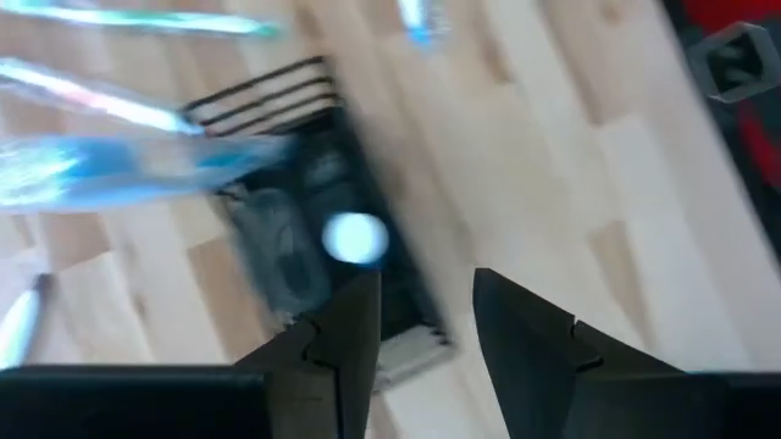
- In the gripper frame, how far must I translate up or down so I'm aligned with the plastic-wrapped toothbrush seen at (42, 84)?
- Up: 53 mm.
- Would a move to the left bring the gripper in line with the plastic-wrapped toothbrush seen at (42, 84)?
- yes
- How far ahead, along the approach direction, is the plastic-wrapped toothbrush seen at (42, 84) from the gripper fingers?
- 186 mm.
